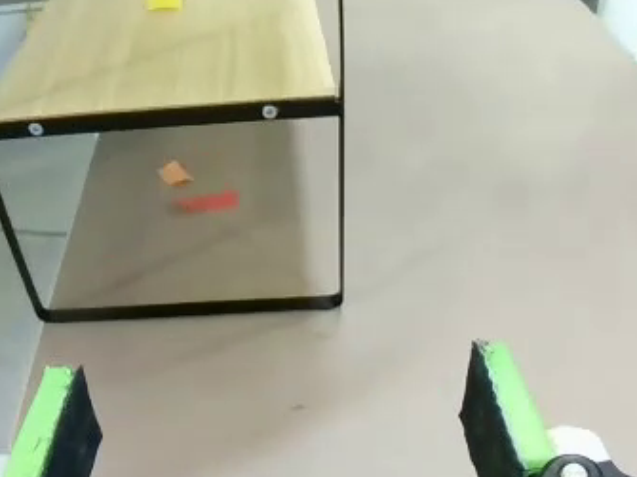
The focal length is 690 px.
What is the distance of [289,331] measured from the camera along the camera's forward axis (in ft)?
1.453

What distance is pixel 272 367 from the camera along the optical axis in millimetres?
421

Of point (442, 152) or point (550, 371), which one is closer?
point (550, 371)

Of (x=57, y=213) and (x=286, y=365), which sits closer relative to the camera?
(x=286, y=365)

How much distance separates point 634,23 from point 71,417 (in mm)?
1070

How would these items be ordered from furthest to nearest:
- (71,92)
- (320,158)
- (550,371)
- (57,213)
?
(57,213) → (320,158) → (550,371) → (71,92)

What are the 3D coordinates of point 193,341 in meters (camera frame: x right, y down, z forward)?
(-0.079, 0.067, 0.436)

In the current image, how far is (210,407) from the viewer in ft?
1.304

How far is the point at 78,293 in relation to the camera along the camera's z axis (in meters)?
0.464

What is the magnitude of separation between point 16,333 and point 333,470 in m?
1.290

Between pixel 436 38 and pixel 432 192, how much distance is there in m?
0.290

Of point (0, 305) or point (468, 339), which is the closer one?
point (468, 339)

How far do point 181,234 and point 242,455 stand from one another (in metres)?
0.196

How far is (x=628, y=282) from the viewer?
474 mm

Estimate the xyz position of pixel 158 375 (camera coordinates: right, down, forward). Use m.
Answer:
(-0.097, 0.086, 0.414)

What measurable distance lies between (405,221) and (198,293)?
0.168m

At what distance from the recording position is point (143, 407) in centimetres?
39.6

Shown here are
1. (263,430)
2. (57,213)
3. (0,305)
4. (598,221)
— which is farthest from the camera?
(57,213)

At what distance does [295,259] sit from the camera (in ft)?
1.625

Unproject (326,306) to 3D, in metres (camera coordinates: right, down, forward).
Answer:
(0.006, 0.045, 0.457)

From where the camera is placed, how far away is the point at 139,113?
343 mm

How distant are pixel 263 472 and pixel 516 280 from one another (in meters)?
0.224

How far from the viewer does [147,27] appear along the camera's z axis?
416 millimetres
